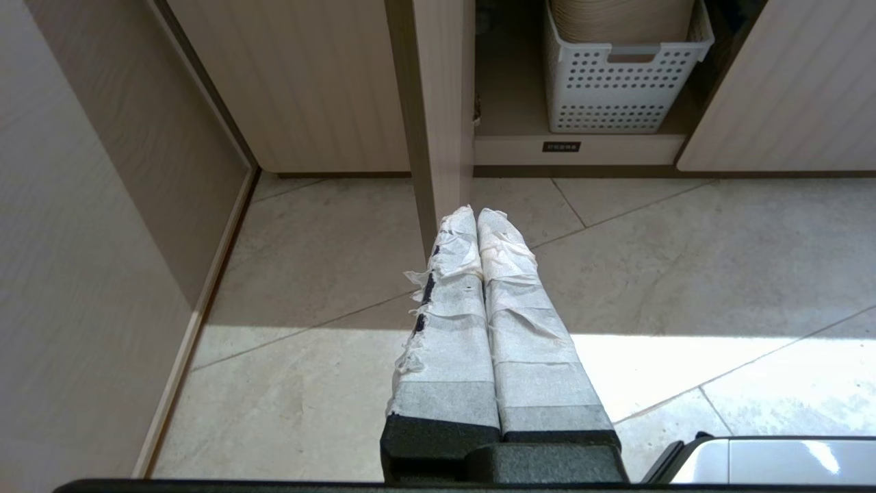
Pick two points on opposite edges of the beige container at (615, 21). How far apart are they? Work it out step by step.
Real size ≈ 22.8 cm
Opposite edges: (555, 21), (689, 21)
Size in the image = 689 − 555 = 134 px
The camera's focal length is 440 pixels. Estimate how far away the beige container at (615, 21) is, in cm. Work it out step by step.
Distance from the camera = focal length × real size / size in the image = 440 × 22.8 / 134 = 74.9 cm
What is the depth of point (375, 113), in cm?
77.7
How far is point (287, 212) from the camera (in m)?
0.920
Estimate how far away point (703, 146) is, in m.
0.804
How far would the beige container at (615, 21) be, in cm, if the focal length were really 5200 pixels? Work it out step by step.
Distance from the camera = focal length × real size / size in the image = 5200 × 22.8 / 134 = 884.8 cm
